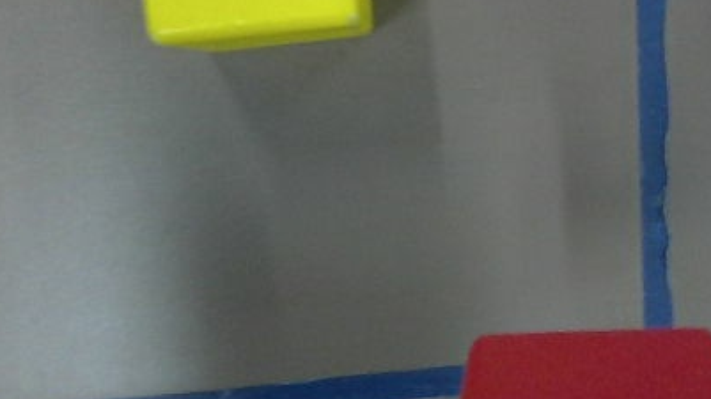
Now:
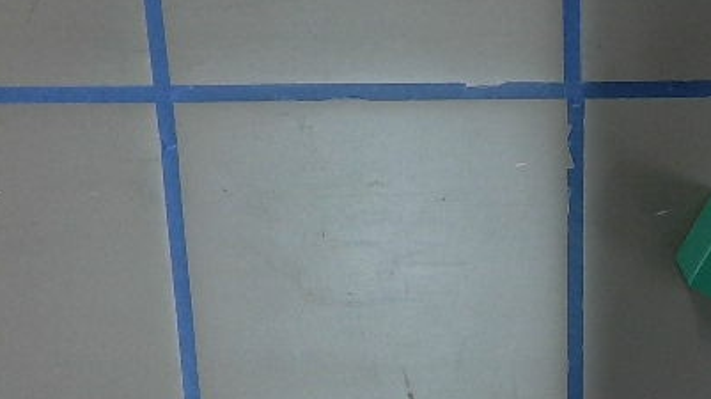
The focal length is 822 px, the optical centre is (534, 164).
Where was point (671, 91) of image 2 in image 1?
out of view
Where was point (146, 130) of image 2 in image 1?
out of view
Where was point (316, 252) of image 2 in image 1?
out of view
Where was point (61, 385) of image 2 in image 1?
out of view
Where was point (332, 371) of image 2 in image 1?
out of view
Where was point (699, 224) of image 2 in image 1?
out of view
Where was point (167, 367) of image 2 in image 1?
out of view
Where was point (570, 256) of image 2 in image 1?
out of view
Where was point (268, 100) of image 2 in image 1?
out of view
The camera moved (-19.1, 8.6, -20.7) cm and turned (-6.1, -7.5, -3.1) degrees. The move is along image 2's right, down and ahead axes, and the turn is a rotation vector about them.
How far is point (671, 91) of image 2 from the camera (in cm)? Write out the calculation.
Same point in image 1: out of view, so can't triangulate
Depth ≈ 47.5 cm
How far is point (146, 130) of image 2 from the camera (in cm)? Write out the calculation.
Same point in image 1: out of view, so can't triangulate
Depth ≈ 48.3 cm
